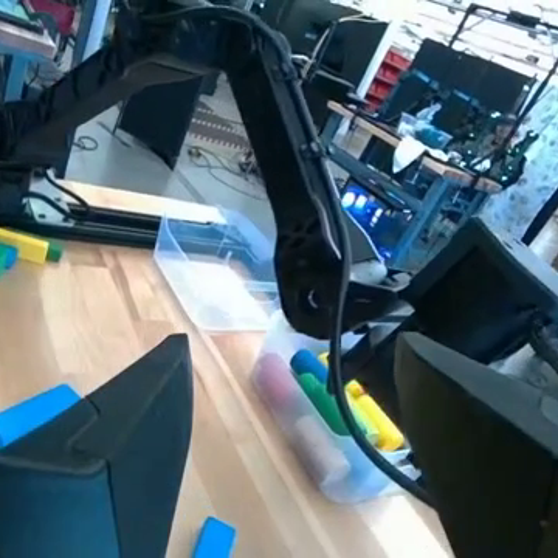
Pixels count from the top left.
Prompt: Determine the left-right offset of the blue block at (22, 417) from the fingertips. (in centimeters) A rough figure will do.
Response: left: 18

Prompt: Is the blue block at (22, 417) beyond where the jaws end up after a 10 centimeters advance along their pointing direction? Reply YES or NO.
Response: YES

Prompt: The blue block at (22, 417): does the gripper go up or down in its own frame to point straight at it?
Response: down

